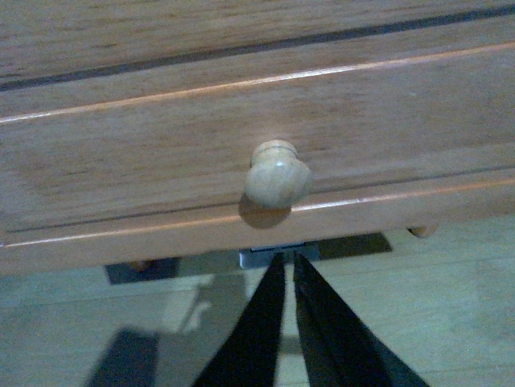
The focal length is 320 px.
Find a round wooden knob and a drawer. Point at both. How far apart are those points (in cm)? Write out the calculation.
Round wooden knob: at (278, 181), depth ≈ 11.3 cm
Drawer: at (122, 161), depth ≈ 12.1 cm
Difference in the image plane ≈ 5.9 cm
Depth difference = 12.1 - 11.3 = 0.8 cm
Distance = √(difference in the image plane² + depth difference²) = √(5.9² + 0.8²) = 6.0 cm
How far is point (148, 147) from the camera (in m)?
0.117
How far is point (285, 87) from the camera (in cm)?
9.9
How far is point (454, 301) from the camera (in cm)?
39.4
